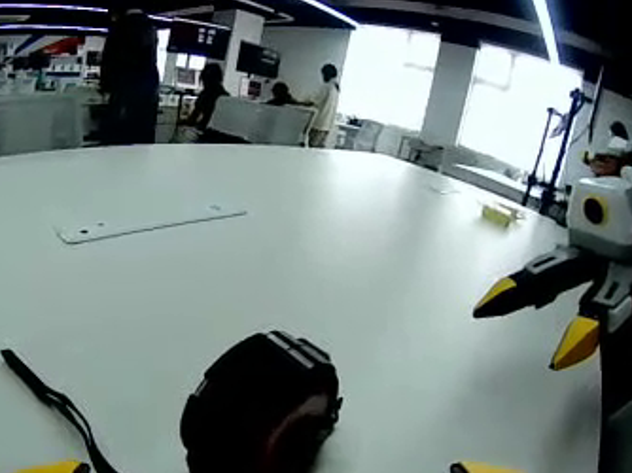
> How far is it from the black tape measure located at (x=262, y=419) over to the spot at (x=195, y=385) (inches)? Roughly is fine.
roughly 5 in
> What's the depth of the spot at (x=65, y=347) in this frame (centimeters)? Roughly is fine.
Roughly 25 cm.
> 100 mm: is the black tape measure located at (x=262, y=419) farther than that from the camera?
Yes
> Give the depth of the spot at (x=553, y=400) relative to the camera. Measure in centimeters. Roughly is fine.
Its depth is about 33 cm.
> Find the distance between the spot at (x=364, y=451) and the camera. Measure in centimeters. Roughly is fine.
Somewhere near 23 cm.
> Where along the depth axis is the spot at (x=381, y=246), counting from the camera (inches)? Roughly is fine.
It's about 25 in away.
